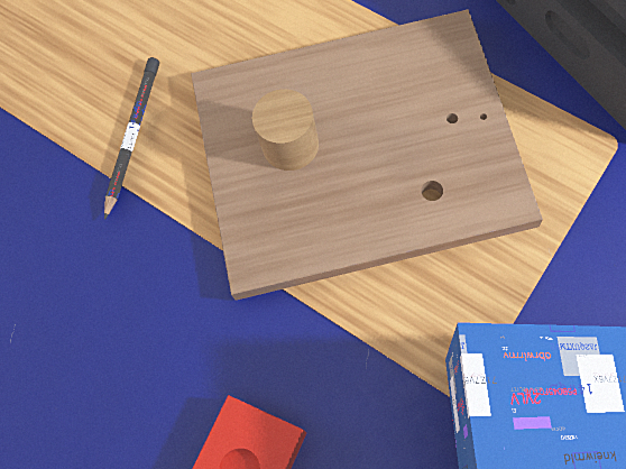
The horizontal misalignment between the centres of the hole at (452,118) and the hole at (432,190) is 5.3 cm.
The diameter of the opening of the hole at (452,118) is 0.8 cm.
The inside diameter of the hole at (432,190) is 1.4 cm.
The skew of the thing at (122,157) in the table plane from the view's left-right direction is 79°.
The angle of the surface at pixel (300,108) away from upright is 90°.
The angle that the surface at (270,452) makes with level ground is 0°.
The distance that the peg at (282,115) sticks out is 3.9 cm.
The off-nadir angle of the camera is 21°.
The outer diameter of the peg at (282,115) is 3.7 cm.
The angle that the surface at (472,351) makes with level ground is 26°.
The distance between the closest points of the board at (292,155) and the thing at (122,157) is 2.8 cm.
